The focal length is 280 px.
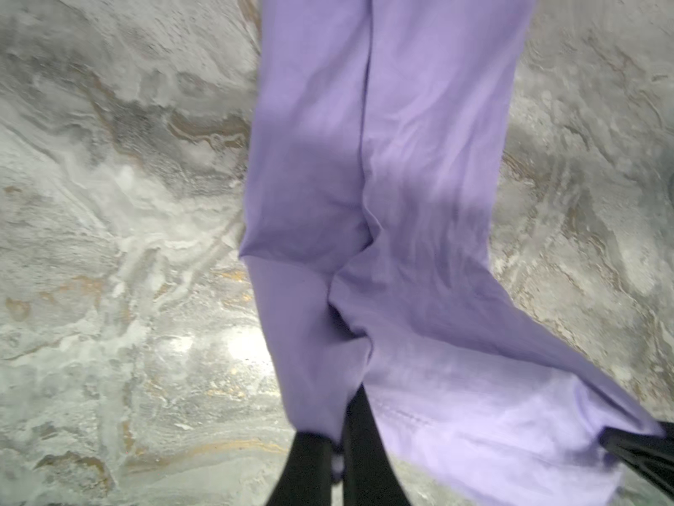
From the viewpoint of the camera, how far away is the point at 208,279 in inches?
8.78

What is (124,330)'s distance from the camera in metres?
0.22

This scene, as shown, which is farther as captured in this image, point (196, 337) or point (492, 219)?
point (492, 219)

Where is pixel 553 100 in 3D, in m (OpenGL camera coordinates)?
(0.209, 0.138, -0.266)

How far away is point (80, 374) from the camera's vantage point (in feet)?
0.70

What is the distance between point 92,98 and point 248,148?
0.340ft

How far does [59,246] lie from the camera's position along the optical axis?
196mm

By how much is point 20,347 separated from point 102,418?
0.07 m

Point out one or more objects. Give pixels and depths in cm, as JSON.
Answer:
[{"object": "shirt", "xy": [377, 175], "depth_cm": 22.9}]

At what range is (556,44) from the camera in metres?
0.26

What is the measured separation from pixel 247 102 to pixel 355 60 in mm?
88

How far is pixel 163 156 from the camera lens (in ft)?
0.66

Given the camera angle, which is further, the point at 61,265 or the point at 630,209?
the point at 630,209

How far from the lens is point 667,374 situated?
36.5 centimetres

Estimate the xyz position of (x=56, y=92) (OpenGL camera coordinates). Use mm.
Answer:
(-184, 98, -180)

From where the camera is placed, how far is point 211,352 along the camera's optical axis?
234mm

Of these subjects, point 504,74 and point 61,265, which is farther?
point 504,74

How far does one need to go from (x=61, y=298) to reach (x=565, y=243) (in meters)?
0.45
